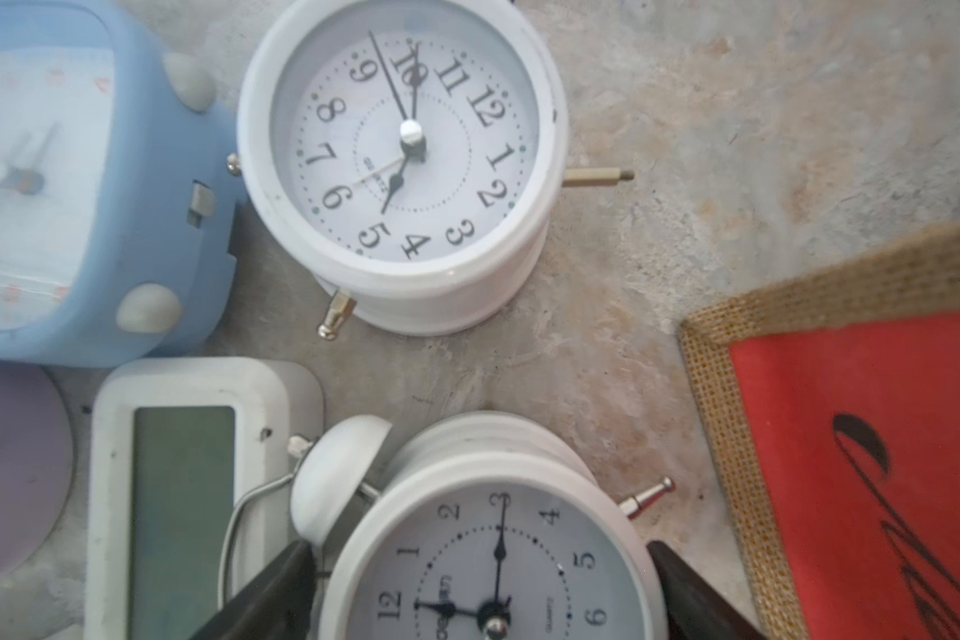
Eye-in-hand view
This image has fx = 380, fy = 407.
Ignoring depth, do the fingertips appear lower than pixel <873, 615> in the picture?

No.

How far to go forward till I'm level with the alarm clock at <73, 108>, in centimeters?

Approximately 5.9 centimeters.

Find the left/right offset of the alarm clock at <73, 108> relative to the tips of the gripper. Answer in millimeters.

Close to 114 millimeters left.

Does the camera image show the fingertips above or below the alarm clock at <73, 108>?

In the camera image, the fingertips are below the alarm clock at <73, 108>.

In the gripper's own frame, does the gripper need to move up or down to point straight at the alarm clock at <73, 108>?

Move up.

